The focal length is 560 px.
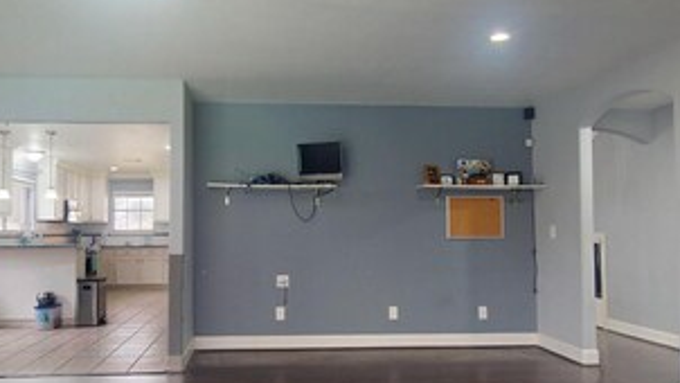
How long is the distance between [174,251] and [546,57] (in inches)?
133

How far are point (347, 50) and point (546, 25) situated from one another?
4.36 feet

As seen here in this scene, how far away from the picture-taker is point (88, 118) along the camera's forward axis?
4.68 meters

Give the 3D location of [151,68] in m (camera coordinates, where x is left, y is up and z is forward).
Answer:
(1.55, 0.99, 4.45)

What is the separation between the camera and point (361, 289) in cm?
579

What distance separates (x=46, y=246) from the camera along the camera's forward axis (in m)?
6.77

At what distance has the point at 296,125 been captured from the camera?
576cm

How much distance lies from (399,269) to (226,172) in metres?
2.05

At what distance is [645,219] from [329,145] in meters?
3.61

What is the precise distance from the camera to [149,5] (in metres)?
3.24

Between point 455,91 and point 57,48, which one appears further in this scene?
point 455,91

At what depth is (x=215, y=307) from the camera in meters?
5.53

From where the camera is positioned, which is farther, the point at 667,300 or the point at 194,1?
the point at 667,300

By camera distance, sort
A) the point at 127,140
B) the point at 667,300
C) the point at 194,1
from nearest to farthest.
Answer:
1. the point at 194,1
2. the point at 667,300
3. the point at 127,140

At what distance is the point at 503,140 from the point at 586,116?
1.04m

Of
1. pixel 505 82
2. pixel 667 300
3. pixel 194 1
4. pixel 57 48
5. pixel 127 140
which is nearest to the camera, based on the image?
pixel 194 1

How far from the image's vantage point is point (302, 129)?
5.77 m

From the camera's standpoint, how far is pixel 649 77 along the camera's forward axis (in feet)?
14.5

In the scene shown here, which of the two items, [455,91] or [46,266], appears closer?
[455,91]

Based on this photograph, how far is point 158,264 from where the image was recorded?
36.9ft

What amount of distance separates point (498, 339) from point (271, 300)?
7.84ft

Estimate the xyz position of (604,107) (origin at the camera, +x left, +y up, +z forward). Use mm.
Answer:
(-2214, 710, 5035)

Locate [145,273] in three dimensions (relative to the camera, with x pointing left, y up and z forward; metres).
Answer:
(4.10, -1.72, 11.24)
